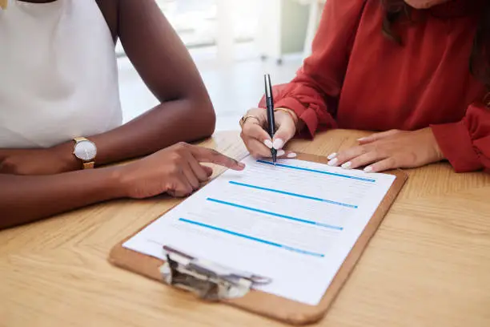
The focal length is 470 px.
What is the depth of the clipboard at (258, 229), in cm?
54.2
